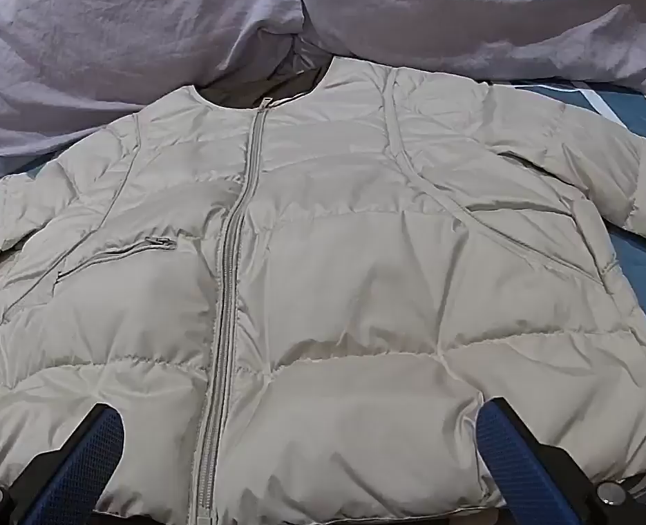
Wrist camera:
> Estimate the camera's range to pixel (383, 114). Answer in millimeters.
416mm
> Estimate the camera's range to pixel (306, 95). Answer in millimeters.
483mm
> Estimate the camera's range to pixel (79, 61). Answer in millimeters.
485mm
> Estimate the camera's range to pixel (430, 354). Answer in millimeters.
222mm
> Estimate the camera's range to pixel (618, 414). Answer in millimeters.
168mm
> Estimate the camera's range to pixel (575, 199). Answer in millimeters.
281mm
